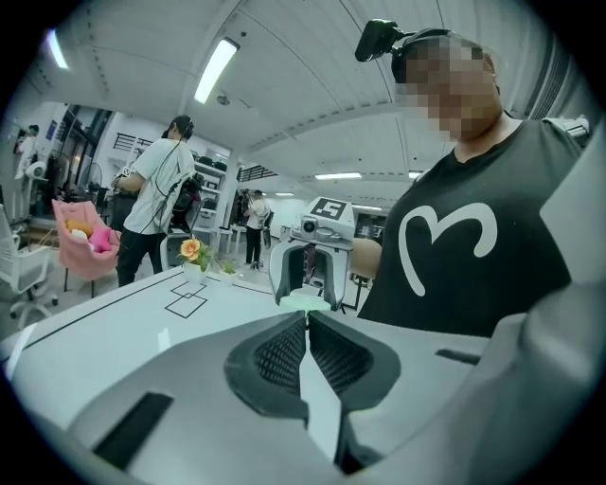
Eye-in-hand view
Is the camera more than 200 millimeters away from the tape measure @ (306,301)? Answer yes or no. No.
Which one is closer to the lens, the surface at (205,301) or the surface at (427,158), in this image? The surface at (205,301).
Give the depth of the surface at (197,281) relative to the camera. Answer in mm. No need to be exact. About 394 millimeters.
